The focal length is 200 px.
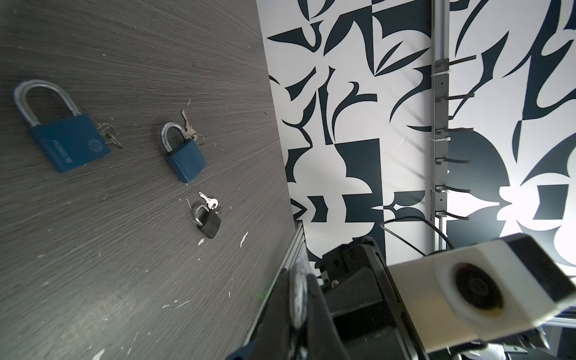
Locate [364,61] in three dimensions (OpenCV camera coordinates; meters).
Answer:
(0.193, -0.288, 0.562)

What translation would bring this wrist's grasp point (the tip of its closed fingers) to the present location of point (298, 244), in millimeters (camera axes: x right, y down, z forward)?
(11, 182, 603)

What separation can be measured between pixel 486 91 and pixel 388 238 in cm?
46.6

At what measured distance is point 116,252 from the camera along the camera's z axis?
7.66 inches

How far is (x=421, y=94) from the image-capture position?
54.7 cm

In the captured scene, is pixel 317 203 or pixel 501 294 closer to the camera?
pixel 501 294

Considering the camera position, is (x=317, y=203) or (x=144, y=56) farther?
(x=317, y=203)

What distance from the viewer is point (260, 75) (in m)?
0.53

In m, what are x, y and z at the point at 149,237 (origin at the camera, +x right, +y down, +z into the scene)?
(-0.163, 0.069, 0.225)

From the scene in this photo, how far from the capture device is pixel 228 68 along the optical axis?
394 mm

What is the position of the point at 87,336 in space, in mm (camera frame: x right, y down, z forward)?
(-176, 130, 171)

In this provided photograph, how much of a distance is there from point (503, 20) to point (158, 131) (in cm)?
74.0

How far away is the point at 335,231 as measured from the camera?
2.389ft

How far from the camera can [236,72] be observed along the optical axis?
1.374 feet

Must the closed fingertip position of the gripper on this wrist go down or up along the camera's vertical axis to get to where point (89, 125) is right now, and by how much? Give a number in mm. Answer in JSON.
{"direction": "up", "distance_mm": 88}

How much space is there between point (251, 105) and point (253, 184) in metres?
0.17

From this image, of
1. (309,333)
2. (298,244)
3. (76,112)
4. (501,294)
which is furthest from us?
(298,244)

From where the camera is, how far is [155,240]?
0.23 m

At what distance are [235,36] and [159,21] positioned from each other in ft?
0.65

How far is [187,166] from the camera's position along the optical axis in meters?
0.26

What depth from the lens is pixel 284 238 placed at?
0.59 m

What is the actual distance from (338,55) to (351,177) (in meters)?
0.34

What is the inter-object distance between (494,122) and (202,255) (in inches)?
28.50

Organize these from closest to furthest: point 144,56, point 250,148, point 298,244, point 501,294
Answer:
point 501,294 < point 144,56 < point 250,148 < point 298,244

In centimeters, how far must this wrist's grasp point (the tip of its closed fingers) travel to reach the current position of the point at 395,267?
9.3

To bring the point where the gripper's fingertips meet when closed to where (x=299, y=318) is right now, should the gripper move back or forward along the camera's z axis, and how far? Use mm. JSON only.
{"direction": "back", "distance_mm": 25}

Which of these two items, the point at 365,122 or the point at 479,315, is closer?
the point at 479,315
